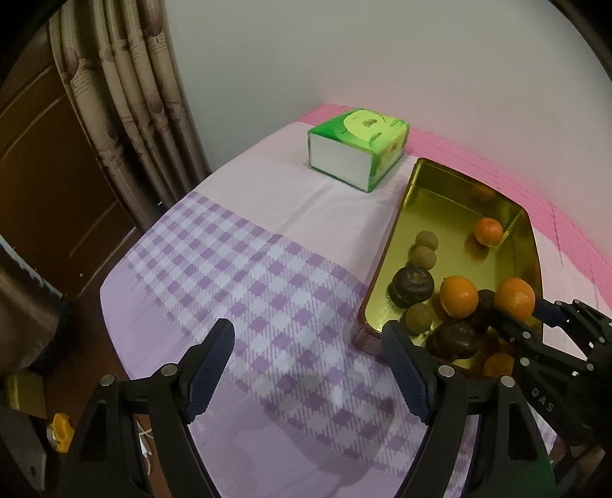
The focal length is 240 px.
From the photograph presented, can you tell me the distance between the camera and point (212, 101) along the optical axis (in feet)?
2.248

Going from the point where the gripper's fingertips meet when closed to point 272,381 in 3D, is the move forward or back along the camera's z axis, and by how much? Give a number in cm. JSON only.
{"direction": "forward", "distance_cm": 4.1}

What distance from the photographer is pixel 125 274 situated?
23.5 cm

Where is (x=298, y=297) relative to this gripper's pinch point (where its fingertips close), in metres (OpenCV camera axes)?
(-0.007, 0.000, 0.080)

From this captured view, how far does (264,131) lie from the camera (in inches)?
27.17

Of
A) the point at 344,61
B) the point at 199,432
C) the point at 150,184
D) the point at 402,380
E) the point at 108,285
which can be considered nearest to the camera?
the point at 402,380

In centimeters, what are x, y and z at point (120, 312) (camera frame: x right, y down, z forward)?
(-21.6, 6.3, 20.6)

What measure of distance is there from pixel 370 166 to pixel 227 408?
29.4 centimetres

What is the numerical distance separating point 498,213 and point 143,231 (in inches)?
48.09

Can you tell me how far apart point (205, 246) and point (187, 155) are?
35.30 inches

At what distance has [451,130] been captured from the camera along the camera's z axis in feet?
1.230

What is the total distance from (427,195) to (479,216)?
87 mm

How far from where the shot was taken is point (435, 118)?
1.243ft

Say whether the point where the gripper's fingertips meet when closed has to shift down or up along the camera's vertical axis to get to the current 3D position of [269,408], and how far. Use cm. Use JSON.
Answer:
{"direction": "down", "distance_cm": 8.5}

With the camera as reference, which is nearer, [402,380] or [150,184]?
[402,380]

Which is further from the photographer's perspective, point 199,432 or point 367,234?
point 367,234

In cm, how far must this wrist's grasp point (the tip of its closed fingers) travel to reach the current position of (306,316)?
7.1

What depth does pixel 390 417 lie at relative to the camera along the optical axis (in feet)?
0.499

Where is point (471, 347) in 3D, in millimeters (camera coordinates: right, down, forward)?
(136, 73, 150)

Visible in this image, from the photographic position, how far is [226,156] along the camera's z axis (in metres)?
0.902

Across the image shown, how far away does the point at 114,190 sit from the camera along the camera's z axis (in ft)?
2.254

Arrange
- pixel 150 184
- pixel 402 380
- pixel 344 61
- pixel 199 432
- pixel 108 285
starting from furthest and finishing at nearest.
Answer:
1. pixel 150 184
2. pixel 344 61
3. pixel 108 285
4. pixel 199 432
5. pixel 402 380

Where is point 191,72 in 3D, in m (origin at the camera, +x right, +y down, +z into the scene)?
(-0.437, -0.704, 0.607)

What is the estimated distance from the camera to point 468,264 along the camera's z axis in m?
0.229

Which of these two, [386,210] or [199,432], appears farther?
[386,210]

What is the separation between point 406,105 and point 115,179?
38.79 inches

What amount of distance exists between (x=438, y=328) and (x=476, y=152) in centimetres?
41.9
